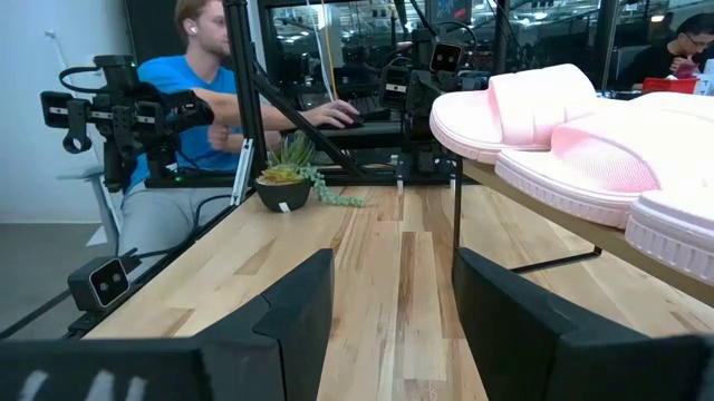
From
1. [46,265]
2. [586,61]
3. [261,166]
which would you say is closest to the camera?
[261,166]

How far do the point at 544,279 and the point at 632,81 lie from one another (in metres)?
3.216

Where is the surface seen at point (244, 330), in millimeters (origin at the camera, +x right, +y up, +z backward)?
(-20, -22, -61)

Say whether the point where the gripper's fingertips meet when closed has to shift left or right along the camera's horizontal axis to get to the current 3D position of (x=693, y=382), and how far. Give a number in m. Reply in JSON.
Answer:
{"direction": "right", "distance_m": 0.024}

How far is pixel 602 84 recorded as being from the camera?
3335 mm

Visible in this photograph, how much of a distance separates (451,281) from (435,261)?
0.049 meters

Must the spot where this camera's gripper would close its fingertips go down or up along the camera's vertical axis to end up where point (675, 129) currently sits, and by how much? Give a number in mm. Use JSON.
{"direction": "up", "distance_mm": 61}

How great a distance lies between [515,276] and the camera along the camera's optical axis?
85mm

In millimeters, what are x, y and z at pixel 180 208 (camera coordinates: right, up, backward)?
(-372, -13, -730)

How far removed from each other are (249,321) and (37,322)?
2.499 meters

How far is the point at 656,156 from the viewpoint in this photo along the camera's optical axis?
196 mm

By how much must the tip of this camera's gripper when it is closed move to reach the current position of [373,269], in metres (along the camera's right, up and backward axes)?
(0.001, -0.067, -0.353)

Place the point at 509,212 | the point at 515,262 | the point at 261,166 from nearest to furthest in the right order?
the point at 515,262 → the point at 509,212 → the point at 261,166

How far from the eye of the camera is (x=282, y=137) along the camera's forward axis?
78.7cm

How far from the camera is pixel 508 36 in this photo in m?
1.439

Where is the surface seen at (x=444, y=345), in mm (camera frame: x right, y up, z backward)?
(74, -132, -331)

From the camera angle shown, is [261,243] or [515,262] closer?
[515,262]

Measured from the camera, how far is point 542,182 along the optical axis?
8.54 inches

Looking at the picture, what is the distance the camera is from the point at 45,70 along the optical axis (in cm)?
252.9

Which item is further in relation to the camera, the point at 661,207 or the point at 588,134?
the point at 588,134

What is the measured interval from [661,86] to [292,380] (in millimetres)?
2844

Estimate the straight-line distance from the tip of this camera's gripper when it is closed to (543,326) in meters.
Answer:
0.051

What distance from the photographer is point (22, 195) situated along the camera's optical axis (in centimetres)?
300.7

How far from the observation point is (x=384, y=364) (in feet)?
1.031

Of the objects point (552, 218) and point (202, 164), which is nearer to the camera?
point (552, 218)

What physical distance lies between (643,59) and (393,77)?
3053 mm

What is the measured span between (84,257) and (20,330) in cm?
75.5
